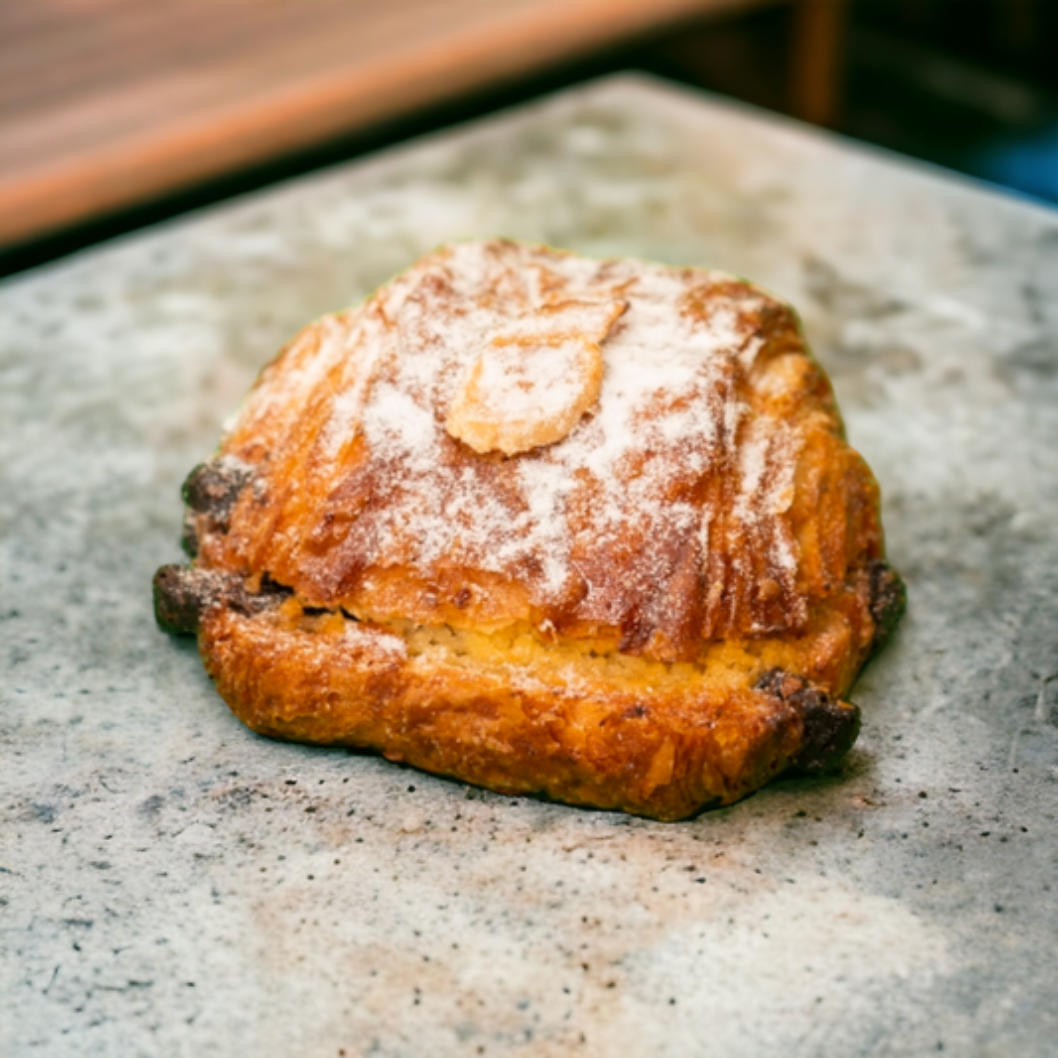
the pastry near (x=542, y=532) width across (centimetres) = 11.1
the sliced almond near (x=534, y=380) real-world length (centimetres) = 3.4
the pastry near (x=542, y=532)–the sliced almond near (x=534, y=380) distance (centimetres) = 2.6
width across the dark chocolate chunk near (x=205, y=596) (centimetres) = 1.0
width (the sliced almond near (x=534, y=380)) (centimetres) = 1.9
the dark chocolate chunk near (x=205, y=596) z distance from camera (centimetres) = 33.8
